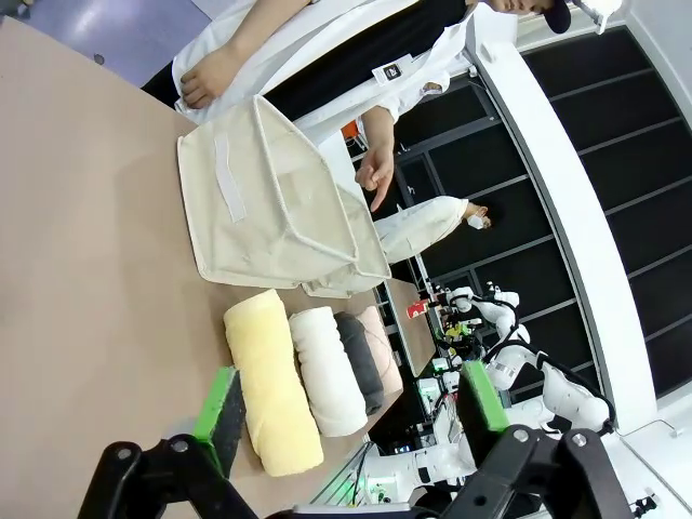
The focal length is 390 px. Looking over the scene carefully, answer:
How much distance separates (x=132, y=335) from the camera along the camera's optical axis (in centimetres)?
32.9

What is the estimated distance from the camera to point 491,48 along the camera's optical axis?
4404 mm

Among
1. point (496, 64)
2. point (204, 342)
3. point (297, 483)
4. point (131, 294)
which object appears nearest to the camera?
point (131, 294)

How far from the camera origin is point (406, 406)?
2137 millimetres

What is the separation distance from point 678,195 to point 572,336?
2194 millimetres

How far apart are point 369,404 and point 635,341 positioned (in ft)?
13.795

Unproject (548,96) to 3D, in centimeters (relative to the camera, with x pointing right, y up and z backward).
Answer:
(251.5, 208.0, -406.6)

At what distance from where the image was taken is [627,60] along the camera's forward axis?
11.942 feet

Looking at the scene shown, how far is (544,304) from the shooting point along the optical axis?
4.176 m

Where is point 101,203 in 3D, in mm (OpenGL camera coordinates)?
(-248, 63, -342)

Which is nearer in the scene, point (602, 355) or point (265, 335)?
point (265, 335)

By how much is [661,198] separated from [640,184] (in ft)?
1.034

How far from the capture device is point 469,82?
14.589 feet

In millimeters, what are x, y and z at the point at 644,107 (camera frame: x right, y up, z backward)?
(3730, 1962, -3547)

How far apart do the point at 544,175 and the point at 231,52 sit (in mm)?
4283

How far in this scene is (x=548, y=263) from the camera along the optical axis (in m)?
4.194

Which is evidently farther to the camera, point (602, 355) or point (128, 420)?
point (602, 355)

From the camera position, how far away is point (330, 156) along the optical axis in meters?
1.475

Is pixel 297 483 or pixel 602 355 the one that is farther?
pixel 602 355

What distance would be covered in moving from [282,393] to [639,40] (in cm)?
596.1

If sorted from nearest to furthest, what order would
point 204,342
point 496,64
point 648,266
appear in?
1. point 204,342
2. point 648,266
3. point 496,64

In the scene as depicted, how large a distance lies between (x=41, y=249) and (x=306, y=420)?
339 mm

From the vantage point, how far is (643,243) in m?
3.529
